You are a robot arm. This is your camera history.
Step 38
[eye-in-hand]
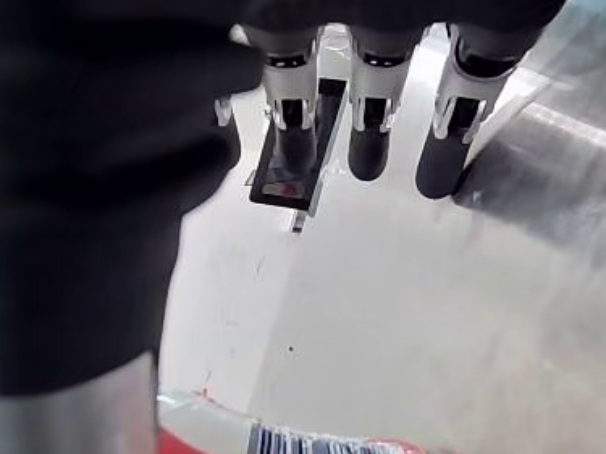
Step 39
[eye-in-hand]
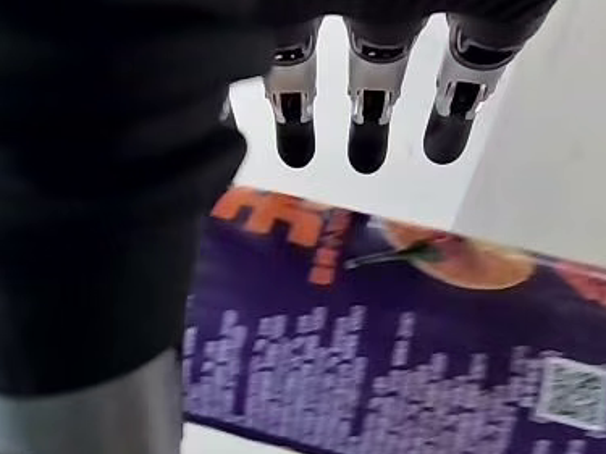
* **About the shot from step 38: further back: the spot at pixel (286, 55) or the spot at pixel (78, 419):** The spot at pixel (286, 55).
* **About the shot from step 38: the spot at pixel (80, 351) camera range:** 5.9 cm.
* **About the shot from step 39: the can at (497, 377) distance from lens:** 11.3 cm.
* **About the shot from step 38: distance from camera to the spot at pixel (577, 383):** 16.7 cm.
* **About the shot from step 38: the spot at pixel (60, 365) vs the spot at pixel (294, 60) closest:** The spot at pixel (60, 365).
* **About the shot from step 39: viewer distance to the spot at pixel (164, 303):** 6.1 cm.
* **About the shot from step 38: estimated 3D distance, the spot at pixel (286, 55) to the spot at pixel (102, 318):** 10.3 cm.
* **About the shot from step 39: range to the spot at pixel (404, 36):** 12.6 cm.
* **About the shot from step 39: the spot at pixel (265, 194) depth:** 12.5 cm.
